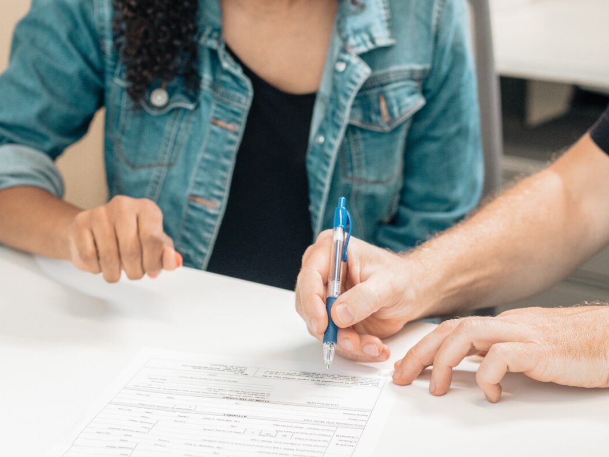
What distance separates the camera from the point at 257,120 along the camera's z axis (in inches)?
61.5

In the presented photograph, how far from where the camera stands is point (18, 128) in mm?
1505

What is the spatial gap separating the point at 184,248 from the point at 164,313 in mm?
378

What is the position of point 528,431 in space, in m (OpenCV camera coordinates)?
(0.19, 0.17, 0.96)

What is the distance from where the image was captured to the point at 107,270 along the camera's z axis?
1.23 meters

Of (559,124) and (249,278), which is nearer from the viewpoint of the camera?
(249,278)

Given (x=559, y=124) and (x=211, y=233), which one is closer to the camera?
(x=211, y=233)

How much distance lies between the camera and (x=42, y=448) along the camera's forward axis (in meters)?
0.96

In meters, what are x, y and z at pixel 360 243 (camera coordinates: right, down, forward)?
(0.06, 0.01, 1.17)

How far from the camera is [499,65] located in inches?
87.2

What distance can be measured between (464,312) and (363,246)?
0.21 metres

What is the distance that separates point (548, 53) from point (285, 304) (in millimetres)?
1193

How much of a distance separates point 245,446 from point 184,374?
145 mm

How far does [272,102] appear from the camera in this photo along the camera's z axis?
1.56 meters

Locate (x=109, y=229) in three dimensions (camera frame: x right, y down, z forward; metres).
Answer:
(-0.21, 0.00, 1.22)

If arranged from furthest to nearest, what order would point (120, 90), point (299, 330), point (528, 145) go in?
point (528, 145) > point (120, 90) > point (299, 330)

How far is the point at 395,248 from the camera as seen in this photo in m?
1.63

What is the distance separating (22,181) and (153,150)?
0.21 meters

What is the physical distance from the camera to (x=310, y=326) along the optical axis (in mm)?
1101

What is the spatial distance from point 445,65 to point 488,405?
68 centimetres

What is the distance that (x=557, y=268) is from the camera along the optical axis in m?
1.34

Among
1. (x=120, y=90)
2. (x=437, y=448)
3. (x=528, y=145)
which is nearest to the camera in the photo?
(x=437, y=448)

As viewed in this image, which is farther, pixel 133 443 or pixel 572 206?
pixel 572 206
